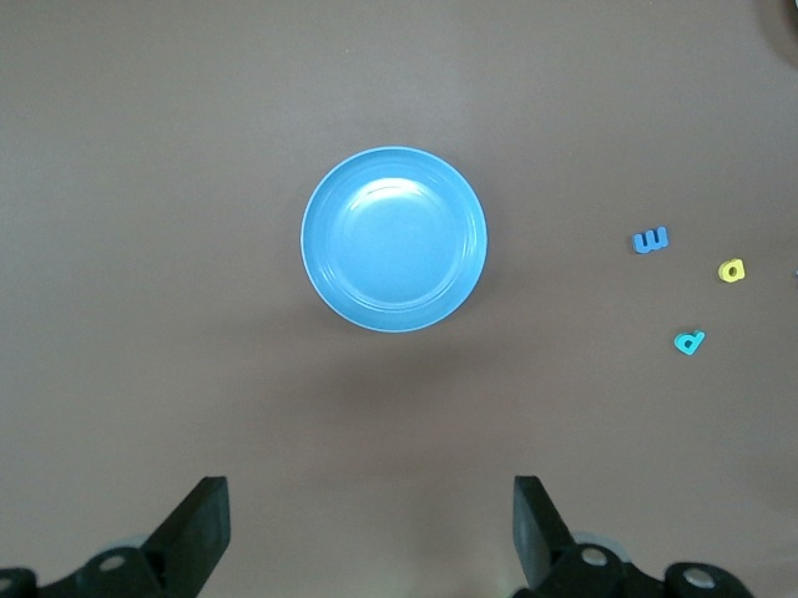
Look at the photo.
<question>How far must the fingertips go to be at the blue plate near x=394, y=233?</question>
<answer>About 39.3 centimeters</answer>
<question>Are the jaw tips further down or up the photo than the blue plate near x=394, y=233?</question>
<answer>Down</answer>
